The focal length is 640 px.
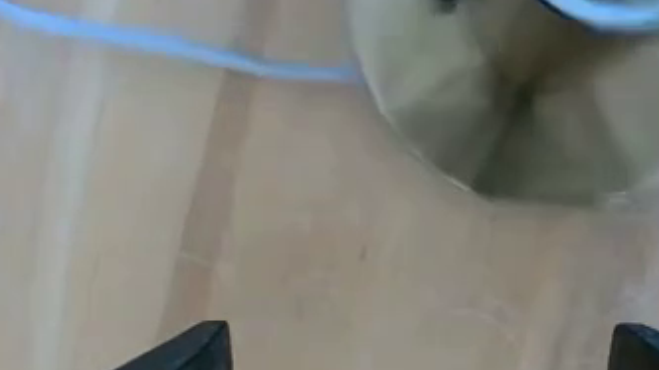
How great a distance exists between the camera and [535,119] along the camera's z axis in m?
0.173

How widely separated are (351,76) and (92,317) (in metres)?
0.106

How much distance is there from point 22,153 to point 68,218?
0.079ft

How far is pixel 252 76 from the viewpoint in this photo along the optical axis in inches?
7.38

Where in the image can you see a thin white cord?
(4, 6)

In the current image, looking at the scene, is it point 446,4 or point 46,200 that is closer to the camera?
point 446,4

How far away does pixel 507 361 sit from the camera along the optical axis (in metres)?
0.177

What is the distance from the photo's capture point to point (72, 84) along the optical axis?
19.4 cm

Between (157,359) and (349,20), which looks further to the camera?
(349,20)

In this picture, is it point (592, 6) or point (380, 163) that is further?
point (380, 163)

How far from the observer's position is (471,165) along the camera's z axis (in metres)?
0.175

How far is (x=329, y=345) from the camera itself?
184 mm

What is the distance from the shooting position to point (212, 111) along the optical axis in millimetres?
189

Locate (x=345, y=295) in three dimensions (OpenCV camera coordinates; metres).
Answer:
(0.005, 0.032, 0.183)

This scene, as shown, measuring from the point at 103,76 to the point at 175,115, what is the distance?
0.081 feet

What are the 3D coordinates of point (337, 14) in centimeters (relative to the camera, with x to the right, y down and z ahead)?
(0.2, -4.7, 18.4)

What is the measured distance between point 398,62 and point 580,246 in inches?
2.81

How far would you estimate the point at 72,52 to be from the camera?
194mm
